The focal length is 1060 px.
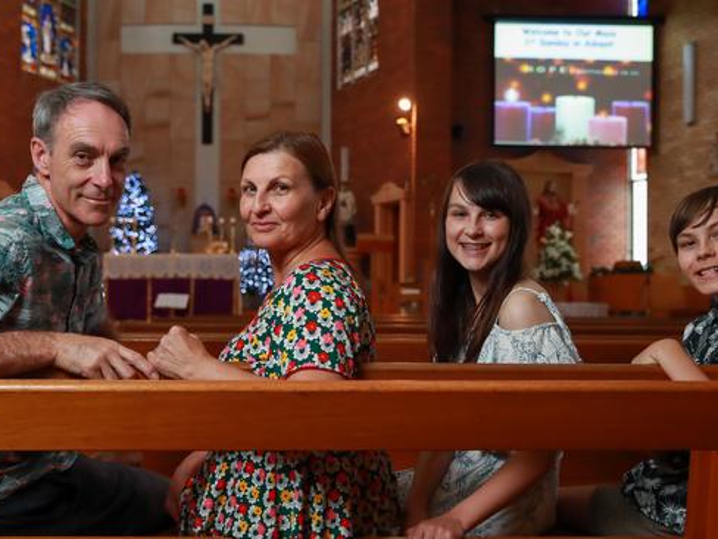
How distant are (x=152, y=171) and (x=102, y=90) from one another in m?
15.1

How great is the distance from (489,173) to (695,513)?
3.01 ft

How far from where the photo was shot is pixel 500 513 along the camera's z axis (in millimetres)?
2100

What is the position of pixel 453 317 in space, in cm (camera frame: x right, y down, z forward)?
(22, 11, 245)

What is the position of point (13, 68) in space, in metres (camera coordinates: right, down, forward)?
(-4.71, -2.74, 14.35)

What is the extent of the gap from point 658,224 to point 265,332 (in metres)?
13.4

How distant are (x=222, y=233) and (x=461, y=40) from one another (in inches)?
179

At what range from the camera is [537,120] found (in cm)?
1409

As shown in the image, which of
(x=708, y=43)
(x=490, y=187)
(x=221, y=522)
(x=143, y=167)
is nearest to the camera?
(x=221, y=522)

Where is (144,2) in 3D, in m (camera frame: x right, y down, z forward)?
(-3.45, -4.30, 17.00)

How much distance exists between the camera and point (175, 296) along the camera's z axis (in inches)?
416

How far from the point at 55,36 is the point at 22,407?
15348mm

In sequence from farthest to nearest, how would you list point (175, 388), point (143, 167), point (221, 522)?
1. point (143, 167)
2. point (221, 522)
3. point (175, 388)

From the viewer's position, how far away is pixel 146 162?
55.3 feet

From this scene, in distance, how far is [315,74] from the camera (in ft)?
55.8

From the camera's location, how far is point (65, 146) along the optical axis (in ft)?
6.66

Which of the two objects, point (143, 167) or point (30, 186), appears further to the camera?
point (143, 167)

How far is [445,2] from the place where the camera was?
45.0 ft

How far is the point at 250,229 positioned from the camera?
1.95 m

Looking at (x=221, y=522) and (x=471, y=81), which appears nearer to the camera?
(x=221, y=522)

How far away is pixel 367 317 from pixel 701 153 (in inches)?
503

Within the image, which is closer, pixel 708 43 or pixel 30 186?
pixel 30 186

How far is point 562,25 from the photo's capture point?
14.1 metres
